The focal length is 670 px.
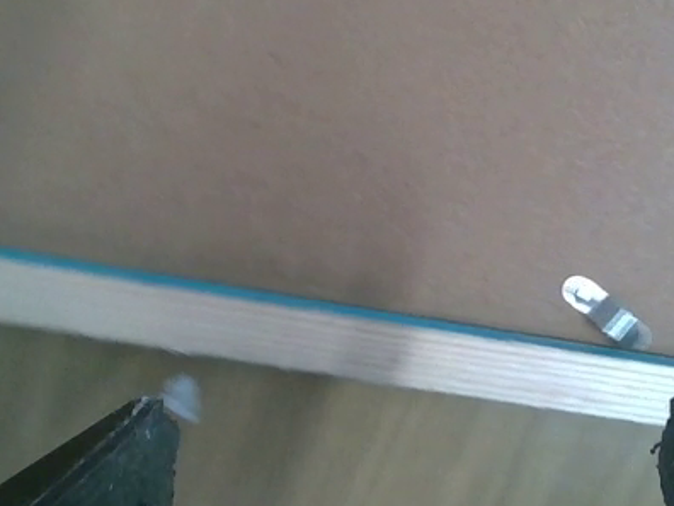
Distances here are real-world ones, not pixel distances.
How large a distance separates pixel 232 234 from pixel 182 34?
0.051m

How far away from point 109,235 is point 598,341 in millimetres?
128

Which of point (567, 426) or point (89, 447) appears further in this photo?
point (567, 426)

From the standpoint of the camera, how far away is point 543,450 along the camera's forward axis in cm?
17.6

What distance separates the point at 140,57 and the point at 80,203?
0.130ft

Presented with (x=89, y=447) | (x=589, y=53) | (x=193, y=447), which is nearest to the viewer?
(x=89, y=447)

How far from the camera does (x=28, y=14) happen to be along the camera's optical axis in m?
0.171

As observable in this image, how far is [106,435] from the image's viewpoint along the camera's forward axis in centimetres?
8.5

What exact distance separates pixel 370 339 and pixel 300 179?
0.146ft

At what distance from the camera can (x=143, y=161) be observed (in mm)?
173

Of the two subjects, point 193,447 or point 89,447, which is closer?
point 89,447

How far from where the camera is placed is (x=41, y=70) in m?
0.172

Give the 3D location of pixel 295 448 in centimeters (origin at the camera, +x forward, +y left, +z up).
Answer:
(18.1, 1.0, -5.1)

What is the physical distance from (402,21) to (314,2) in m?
0.023

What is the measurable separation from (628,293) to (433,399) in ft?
0.190

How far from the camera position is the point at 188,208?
173 millimetres

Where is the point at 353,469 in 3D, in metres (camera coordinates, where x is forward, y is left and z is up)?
(0.181, -0.005, -0.057)

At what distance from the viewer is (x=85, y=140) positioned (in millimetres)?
173

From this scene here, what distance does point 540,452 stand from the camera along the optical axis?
176mm

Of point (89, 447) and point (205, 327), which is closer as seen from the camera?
point (89, 447)

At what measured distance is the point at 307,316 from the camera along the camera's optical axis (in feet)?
0.567

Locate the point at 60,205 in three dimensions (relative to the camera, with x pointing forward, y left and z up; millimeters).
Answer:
(175, 69, 12)

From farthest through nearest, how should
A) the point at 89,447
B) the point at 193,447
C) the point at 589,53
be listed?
the point at 193,447
the point at 589,53
the point at 89,447
